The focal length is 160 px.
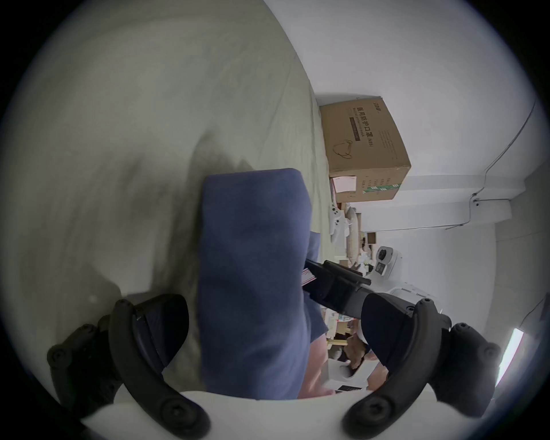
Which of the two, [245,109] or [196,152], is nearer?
[196,152]

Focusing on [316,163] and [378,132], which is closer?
[316,163]

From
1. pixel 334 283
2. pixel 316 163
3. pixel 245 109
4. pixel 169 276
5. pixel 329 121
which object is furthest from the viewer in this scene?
pixel 329 121

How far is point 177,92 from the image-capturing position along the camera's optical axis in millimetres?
70

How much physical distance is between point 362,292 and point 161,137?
0.726ft

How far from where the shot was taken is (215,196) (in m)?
0.092

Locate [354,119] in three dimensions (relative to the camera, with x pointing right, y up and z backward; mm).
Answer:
(517, 665, -849)

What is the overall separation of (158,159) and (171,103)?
39 millimetres

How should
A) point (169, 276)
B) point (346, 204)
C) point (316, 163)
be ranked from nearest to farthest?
point (169, 276)
point (316, 163)
point (346, 204)

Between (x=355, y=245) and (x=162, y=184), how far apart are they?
1443 mm

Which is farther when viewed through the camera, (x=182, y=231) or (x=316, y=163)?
(x=316, y=163)

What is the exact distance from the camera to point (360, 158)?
79.2 centimetres

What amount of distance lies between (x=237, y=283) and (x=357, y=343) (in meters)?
0.234

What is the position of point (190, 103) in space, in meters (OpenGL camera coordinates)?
(-0.057, 0.079, -0.082)

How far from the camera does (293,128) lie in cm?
28.4

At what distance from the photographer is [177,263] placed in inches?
3.07

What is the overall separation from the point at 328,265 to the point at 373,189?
102.4 cm

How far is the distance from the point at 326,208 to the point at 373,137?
0.612 m

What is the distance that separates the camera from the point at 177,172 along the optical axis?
7.9cm

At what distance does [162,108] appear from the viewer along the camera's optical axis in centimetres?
6.4

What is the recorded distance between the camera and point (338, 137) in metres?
0.874

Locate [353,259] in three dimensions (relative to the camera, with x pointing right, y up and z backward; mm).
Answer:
(676, -338, -1290)

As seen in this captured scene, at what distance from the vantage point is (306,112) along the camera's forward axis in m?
0.438
